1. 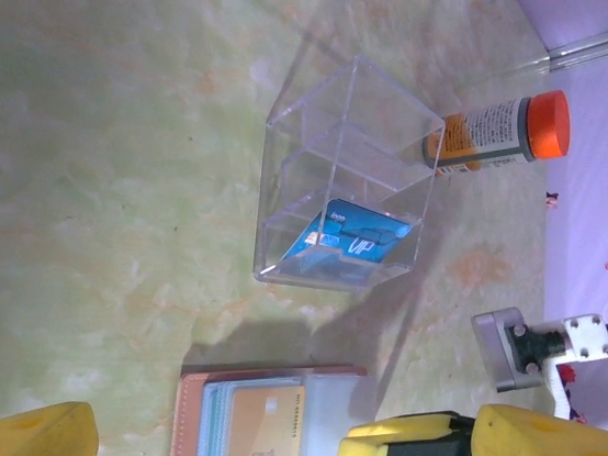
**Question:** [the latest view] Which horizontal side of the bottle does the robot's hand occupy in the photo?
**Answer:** Left

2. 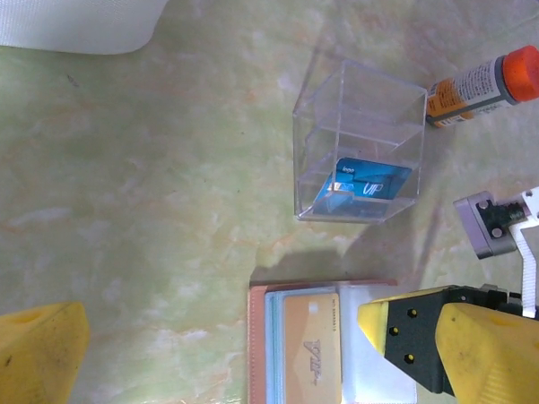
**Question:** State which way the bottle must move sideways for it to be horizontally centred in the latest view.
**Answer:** Left

